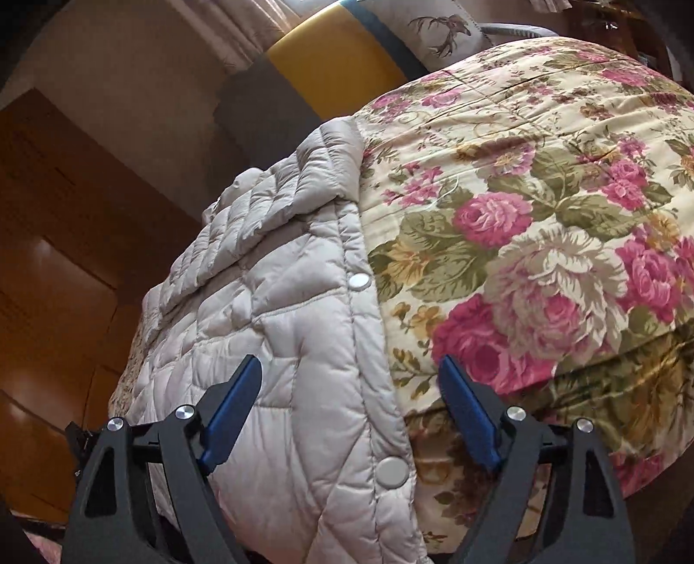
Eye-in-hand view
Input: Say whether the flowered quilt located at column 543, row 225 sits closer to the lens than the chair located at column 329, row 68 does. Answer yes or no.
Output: Yes
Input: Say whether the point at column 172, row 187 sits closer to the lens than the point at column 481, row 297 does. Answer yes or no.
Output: No
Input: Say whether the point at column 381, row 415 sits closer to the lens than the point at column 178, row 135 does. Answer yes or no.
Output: Yes
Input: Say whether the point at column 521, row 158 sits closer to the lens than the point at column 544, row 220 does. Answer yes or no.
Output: No
